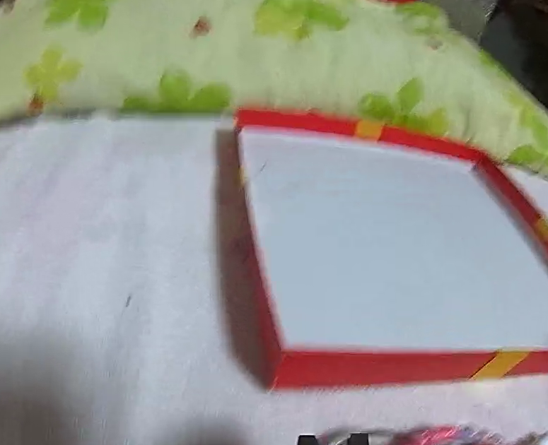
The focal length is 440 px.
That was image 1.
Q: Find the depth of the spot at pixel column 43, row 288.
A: 217 millimetres
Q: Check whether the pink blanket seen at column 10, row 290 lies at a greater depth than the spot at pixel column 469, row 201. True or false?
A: false
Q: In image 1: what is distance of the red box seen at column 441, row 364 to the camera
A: 193 millimetres
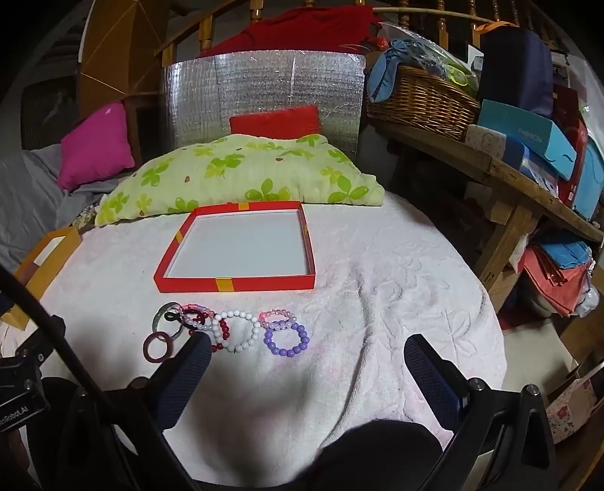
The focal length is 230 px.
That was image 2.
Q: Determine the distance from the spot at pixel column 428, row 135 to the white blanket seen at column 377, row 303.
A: 518 millimetres
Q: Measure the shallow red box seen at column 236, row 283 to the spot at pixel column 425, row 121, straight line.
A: 743 millimetres
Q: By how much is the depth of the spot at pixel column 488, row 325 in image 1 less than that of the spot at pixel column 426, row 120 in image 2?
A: 326 millimetres
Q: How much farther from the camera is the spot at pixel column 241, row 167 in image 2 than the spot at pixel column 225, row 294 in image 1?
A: 320 millimetres
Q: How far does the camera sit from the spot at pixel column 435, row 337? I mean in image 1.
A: 229 millimetres
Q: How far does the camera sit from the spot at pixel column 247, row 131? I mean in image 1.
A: 391 millimetres
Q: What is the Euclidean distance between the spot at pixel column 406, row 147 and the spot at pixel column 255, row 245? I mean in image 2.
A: 996 millimetres
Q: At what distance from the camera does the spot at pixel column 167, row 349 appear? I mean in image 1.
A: 201 millimetres
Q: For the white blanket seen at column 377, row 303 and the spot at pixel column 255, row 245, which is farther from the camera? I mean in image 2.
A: the spot at pixel column 255, row 245
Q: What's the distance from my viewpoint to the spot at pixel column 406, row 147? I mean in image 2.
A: 995 millimetres
